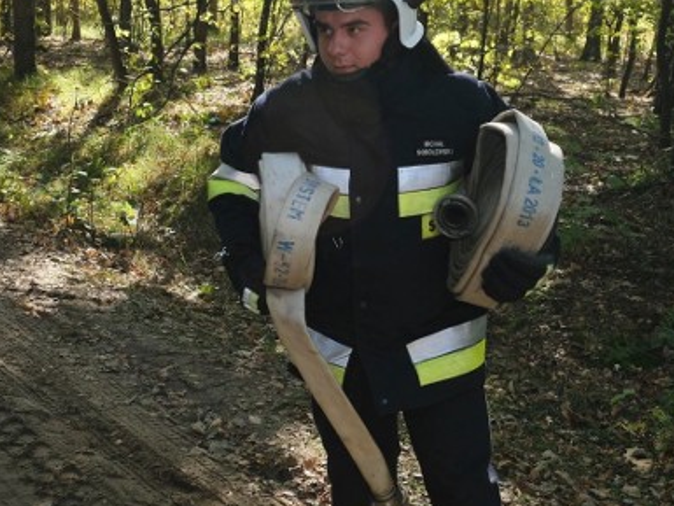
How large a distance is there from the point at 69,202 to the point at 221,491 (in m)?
5.44

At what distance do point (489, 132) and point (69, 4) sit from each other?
32252 mm

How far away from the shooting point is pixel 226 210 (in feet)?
10.7

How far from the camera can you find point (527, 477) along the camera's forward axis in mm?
5299

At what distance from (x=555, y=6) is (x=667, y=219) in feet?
31.2

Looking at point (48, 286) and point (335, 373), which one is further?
point (48, 286)

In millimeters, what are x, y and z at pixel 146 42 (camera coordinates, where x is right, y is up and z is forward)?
(-2437, 2676, 12206)

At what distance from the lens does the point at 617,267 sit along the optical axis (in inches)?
314

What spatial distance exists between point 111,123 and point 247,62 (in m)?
9.28

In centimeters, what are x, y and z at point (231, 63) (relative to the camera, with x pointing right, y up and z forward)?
(-211, 377, 1920)

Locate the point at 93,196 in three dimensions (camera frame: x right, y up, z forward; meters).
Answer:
(-2.41, 0.55, 9.43)

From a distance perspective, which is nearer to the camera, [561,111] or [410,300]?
[410,300]

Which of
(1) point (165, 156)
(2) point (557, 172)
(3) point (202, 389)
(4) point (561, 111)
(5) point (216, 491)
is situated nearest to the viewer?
(2) point (557, 172)

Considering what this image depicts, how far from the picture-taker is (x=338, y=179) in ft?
10.1

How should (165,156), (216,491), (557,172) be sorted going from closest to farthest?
(557,172) → (216,491) → (165,156)

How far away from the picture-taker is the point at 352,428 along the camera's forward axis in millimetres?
3124

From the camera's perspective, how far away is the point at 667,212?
8887mm

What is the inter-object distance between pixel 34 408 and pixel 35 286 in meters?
2.25

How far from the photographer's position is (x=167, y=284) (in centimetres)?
758

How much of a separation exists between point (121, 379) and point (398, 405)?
2942 mm

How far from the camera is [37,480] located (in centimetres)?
421

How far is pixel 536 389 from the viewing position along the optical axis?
6.40 meters

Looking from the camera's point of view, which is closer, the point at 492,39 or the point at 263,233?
the point at 263,233
